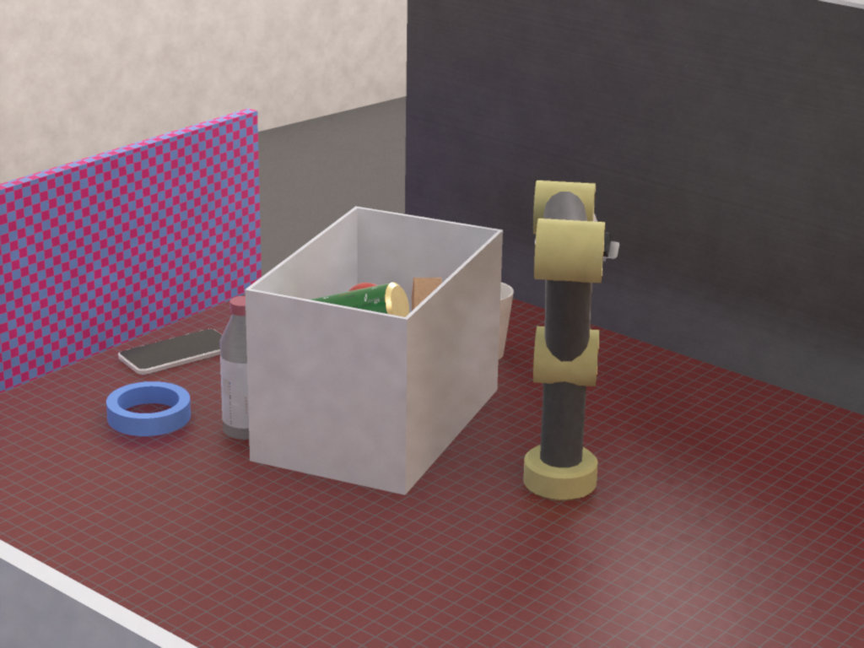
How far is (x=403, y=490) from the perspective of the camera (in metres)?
2.048

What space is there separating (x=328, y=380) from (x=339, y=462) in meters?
0.103

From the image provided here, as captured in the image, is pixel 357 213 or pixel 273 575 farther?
pixel 357 213

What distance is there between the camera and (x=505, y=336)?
7.819 ft

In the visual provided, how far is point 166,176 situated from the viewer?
106.69 inches

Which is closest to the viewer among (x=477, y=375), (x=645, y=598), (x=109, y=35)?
(x=645, y=598)

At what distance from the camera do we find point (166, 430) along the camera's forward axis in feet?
7.143

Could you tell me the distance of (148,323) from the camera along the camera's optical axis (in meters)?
2.767

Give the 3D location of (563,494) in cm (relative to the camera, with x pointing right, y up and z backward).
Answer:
(14.9, -19.4, -203.6)

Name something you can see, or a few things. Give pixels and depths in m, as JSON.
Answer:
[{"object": "phone", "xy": [172, 352], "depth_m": 2.372}]

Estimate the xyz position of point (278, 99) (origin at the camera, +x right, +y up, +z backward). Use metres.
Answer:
(-0.515, 0.753, -6.014)

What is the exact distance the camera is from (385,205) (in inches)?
211.29

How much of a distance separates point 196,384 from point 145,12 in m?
3.456

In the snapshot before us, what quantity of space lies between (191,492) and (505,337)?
53.3 centimetres

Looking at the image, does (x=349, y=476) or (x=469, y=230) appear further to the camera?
(x=469, y=230)

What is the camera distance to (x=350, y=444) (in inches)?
80.82

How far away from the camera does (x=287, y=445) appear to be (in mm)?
2088

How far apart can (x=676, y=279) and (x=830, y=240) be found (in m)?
0.258
